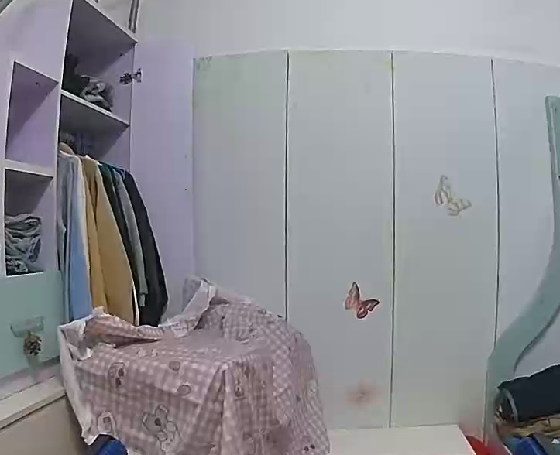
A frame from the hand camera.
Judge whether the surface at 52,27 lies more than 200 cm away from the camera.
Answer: No
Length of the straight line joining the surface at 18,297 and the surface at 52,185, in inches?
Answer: 14.5
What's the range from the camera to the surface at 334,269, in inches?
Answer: 69.2
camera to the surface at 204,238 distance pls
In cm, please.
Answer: 182.9
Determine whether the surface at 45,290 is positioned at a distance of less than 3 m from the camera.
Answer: Yes
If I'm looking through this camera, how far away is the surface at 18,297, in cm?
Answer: 108.3
